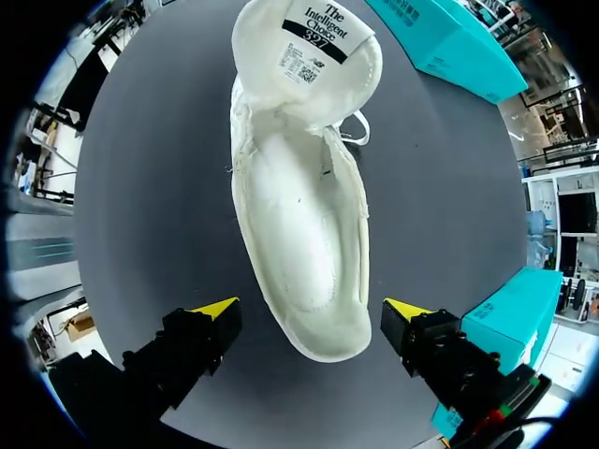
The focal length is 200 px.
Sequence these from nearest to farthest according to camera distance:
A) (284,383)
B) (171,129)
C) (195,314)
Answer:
(195,314), (171,129), (284,383)

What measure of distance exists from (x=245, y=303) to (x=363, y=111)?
0.27m

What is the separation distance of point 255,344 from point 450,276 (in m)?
0.28

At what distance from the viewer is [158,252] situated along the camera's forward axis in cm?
17.9

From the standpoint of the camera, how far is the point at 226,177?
189 millimetres

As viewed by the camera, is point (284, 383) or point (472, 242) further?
point (472, 242)

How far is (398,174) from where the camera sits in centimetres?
21.4

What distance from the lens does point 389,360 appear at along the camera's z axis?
217 millimetres

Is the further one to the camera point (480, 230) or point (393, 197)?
point (480, 230)

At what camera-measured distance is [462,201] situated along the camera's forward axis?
0.23 meters

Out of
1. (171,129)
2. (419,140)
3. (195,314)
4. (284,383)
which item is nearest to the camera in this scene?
(195,314)

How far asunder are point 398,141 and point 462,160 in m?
0.13

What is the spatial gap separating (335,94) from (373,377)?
32.0cm

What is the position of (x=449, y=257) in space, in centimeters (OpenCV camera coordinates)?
(19.3, 3.8, 22.6)

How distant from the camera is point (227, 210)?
19.0 cm

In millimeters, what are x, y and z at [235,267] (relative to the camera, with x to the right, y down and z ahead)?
(-80, 39, 192)

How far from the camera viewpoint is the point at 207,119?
184 mm

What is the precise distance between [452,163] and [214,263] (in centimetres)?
34.3

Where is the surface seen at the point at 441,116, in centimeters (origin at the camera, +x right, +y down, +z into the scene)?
(20.6, -18.3, 22.6)

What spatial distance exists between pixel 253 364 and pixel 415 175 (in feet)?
1.02

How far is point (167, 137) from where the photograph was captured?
17.7 centimetres

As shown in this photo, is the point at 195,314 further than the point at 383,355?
No

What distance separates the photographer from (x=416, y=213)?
0.714ft
